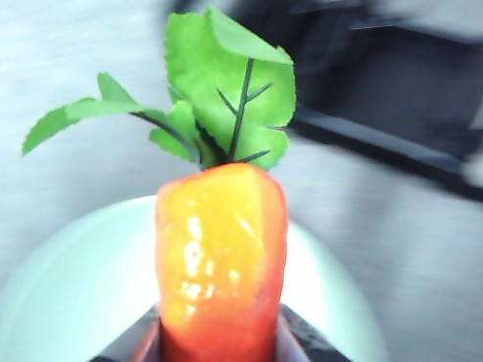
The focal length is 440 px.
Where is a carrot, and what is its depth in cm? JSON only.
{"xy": [222, 217], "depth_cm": 10.4}
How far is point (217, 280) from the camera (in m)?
0.103
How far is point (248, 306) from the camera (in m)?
0.104
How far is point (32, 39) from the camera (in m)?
0.406
